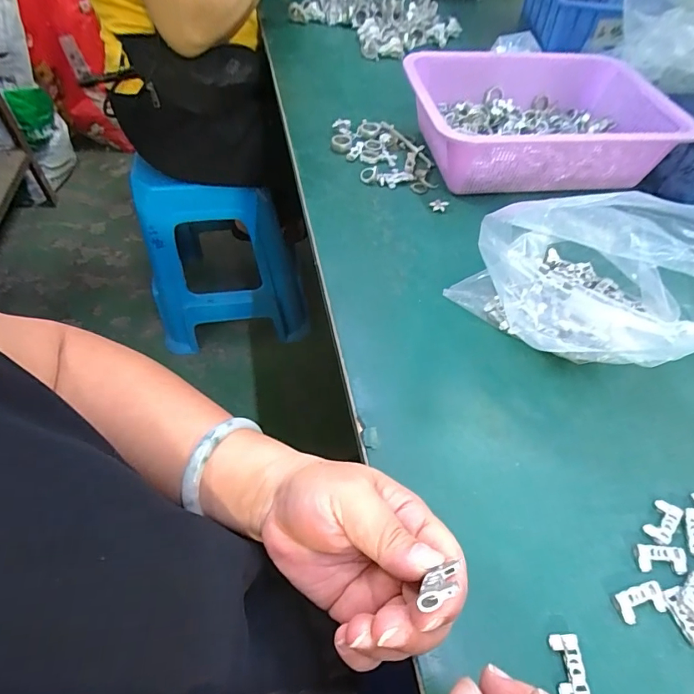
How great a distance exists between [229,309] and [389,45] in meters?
0.695

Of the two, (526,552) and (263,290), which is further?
(263,290)

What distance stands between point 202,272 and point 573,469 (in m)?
1.368

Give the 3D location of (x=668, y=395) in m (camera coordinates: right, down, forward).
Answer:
(0.267, 0.041, 0.351)

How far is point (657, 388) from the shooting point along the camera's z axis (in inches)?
14.02

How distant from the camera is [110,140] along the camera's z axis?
1.844 m

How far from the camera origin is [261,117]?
32.37 inches

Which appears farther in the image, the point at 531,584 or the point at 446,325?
the point at 446,325

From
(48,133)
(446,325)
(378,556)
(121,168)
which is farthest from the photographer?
(121,168)

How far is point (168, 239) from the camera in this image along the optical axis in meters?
1.056

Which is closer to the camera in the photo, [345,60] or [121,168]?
[345,60]

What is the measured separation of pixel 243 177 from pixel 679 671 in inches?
39.64

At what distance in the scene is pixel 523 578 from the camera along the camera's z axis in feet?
0.847

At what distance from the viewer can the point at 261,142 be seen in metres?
0.855

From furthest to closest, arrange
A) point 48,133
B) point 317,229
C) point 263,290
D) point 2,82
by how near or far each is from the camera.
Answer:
point 48,133 → point 2,82 → point 263,290 → point 317,229

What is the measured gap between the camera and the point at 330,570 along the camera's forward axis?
22.0 centimetres

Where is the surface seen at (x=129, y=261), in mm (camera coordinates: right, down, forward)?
(-719, -279, 1519)

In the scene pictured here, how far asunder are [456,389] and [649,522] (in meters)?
0.158

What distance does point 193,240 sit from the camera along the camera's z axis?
144.6 centimetres

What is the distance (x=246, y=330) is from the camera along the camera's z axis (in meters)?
1.261

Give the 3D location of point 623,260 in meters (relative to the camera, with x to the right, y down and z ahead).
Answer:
(0.221, -0.068, 0.345)

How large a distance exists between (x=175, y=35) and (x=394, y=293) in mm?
573

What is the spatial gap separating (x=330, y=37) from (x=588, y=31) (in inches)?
17.85
